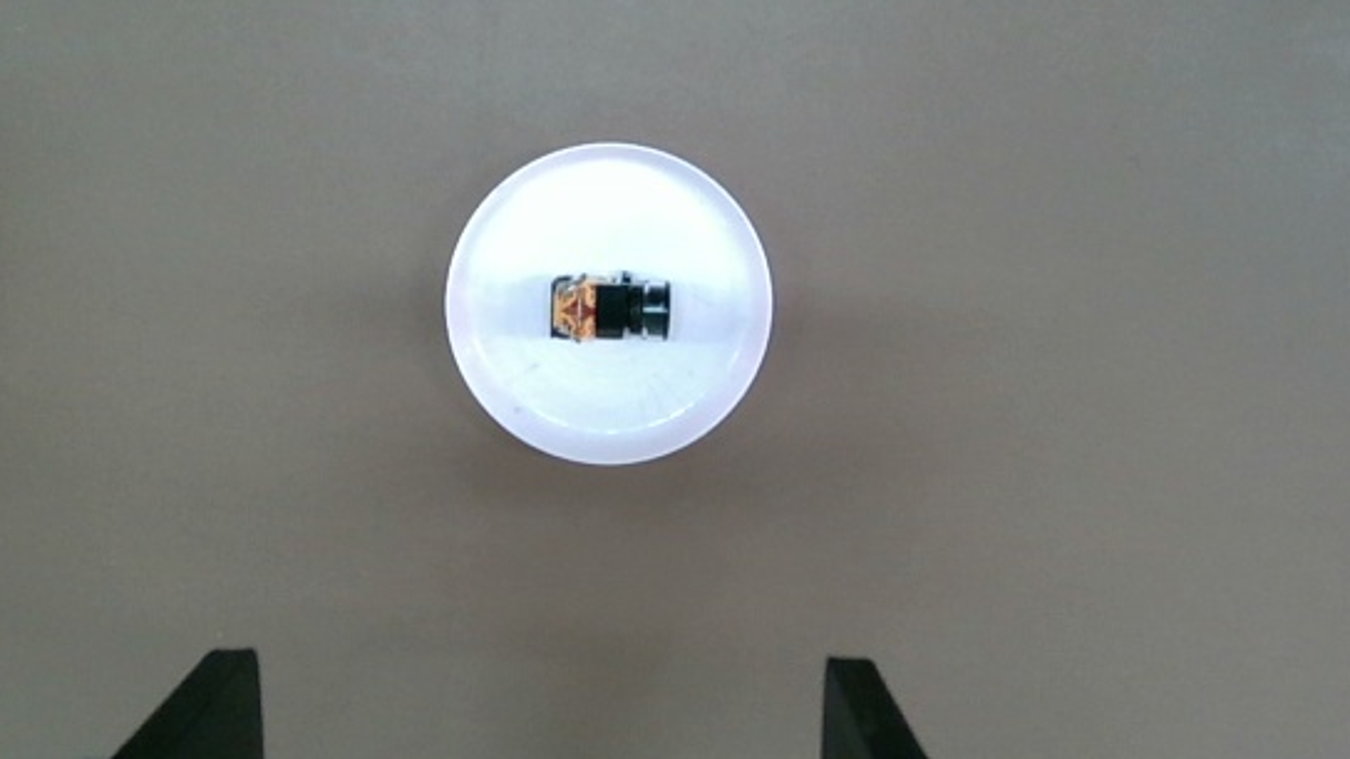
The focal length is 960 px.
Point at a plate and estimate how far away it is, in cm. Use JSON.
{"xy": [609, 415], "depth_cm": 57.2}
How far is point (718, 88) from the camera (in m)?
0.537
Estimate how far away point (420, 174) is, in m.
0.544
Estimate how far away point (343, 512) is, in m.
0.584
